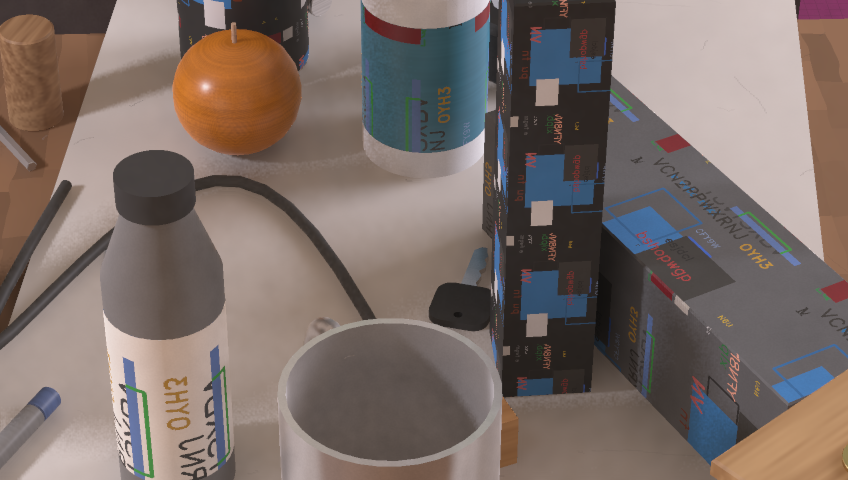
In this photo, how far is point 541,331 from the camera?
95.4 centimetres

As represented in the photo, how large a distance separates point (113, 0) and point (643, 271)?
28.89 inches

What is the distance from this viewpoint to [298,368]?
858mm

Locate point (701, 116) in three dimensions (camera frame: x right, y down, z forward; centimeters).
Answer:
(13.9, -6.2, 114.5)

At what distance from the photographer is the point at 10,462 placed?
94.3cm

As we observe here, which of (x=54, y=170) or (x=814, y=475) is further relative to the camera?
(x=54, y=170)

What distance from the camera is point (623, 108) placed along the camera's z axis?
1.031 metres

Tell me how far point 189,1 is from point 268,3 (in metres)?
0.040

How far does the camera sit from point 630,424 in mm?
963

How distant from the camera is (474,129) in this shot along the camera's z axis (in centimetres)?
109.8

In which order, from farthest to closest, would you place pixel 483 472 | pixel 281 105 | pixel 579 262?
pixel 281 105 → pixel 579 262 → pixel 483 472

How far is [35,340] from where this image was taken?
1.004 m

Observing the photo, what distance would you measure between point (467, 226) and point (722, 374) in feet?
0.651

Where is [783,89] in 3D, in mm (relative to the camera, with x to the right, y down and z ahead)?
(183, -77, 1164)

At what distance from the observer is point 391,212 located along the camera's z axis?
3.543 ft

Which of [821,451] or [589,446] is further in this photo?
[589,446]

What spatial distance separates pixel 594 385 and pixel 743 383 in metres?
0.100
